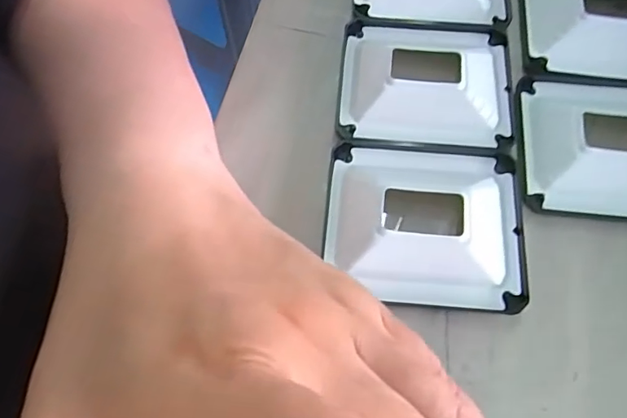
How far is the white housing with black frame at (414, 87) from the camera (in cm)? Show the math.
Edges: (339, 87), (508, 87)
Real size: about 7.8 cm
Size in the image = 508 - 339 = 169 px
Focal length: about 520 px
Depth = focal length * real size / size in the image = 520 * 7.8 / 169 = 24.0 cm
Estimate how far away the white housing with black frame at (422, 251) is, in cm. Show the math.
Edges: (323, 237), (522, 235)
Real size: about 8.0 cm
Size in the image = sqrt((522 - 323)^2 + (237 - 235)^2) = 199 px
Depth = focal length * real size / size in the image = 520 * 8.0 / 199 = 20.9 cm
